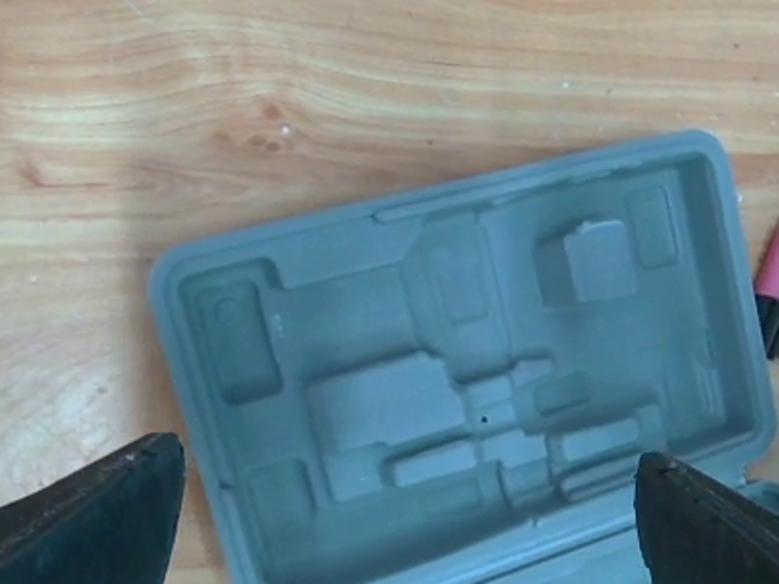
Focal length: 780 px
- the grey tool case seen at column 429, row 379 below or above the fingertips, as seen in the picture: above
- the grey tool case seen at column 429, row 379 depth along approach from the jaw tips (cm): 8.4
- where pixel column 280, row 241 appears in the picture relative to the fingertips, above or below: above
